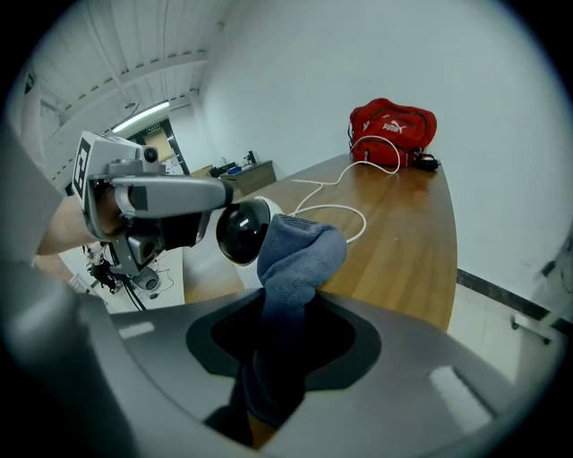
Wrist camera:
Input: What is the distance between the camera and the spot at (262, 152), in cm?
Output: 154.6 centimeters
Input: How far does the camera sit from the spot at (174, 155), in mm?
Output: 2698 millimeters
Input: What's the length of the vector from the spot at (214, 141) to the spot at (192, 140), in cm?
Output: 83.4 centimeters
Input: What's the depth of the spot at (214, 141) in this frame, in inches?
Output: 100.0 inches
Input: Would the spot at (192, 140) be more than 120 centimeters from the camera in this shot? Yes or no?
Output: yes
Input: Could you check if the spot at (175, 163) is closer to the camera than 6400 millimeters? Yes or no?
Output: yes
